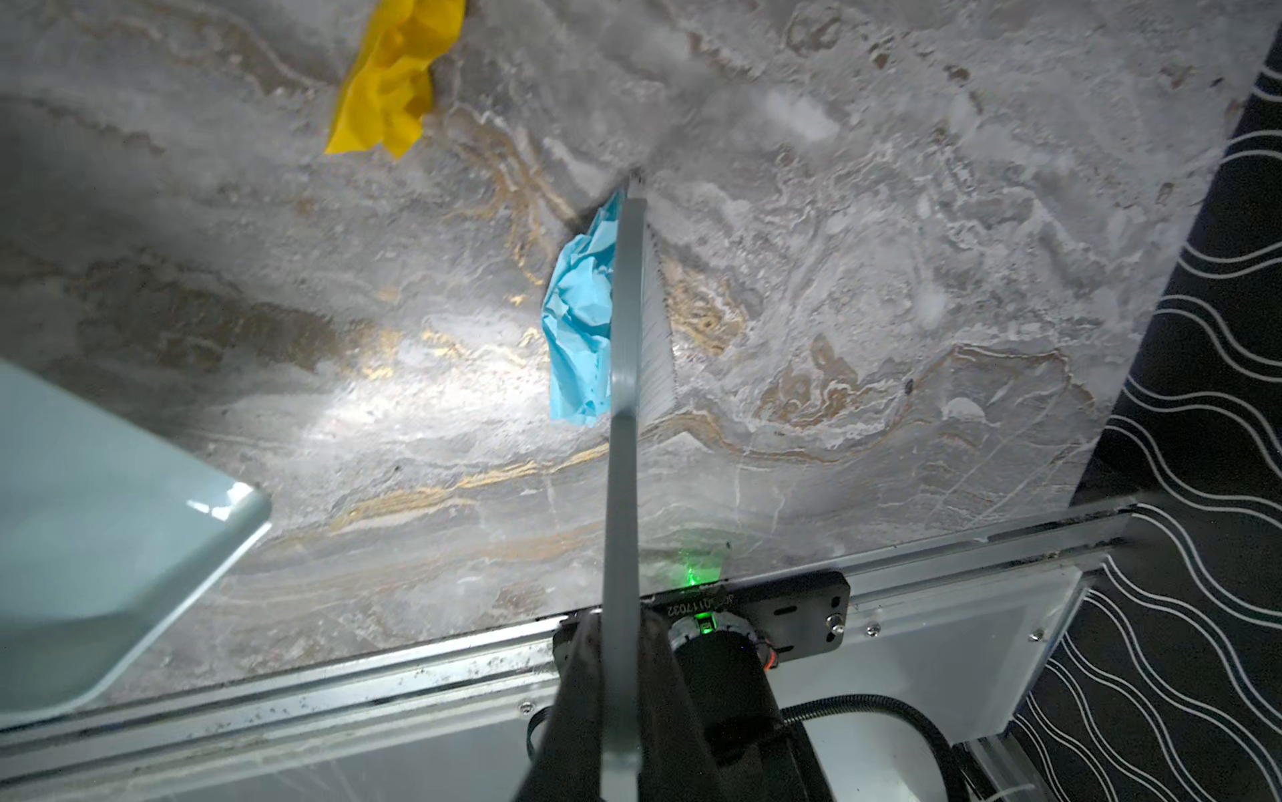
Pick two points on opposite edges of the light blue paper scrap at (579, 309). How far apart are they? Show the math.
True span ≈ 8.1 cm
Edge pixels: (571, 423), (585, 233)
Span in the image = √((585 − 571)² + (423 − 233)²) = 191 px
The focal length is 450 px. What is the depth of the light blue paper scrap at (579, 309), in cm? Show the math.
Distance from the camera = focal length × true span ÷ span in the image = 450 × 8.1 ÷ 191 = 19.1 cm
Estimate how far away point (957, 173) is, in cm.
19.2
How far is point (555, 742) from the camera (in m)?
0.064
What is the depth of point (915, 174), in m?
0.190
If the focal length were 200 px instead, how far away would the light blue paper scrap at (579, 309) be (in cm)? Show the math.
Distance from the camera = focal length × true span ÷ span in the image = 200 × 8.1 ÷ 191 = 8.5 cm
